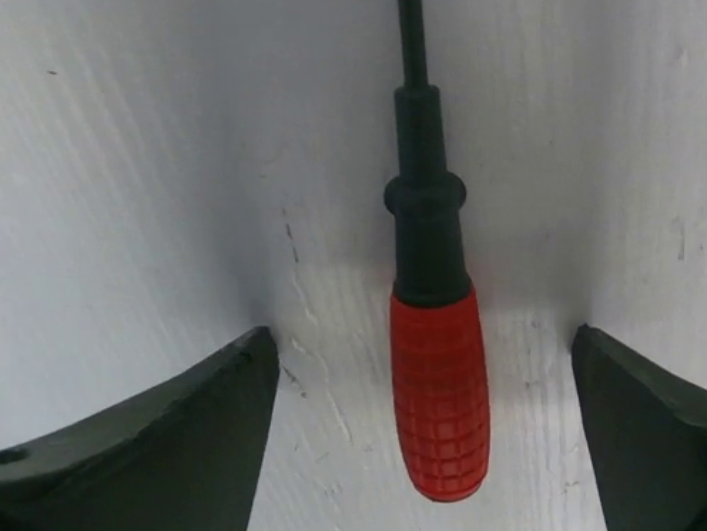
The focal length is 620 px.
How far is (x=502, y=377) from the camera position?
0.155 m

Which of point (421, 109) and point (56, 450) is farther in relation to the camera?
point (421, 109)

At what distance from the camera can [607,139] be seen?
11.9 cm

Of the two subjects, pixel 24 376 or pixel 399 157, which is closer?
pixel 399 157

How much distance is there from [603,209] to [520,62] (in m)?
0.037

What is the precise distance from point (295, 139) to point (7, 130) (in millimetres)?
60

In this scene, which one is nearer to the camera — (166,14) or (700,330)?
(166,14)

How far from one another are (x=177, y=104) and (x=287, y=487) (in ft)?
0.376

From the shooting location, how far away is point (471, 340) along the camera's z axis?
0.447 feet

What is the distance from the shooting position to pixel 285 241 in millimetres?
142

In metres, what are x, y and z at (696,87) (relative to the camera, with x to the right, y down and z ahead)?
(0.067, -0.035, 0.112)

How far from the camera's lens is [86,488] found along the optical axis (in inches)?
2.75

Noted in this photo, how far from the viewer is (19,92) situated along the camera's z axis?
13.1 cm

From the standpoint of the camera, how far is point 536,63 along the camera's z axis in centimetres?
11.4

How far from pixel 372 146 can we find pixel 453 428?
67mm

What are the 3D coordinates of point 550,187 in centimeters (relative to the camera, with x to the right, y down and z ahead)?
(4.2, -1.7, 12.6)

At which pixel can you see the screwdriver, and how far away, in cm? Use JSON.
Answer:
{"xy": [438, 396], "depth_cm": 13.8}

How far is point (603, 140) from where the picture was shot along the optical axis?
0.120m
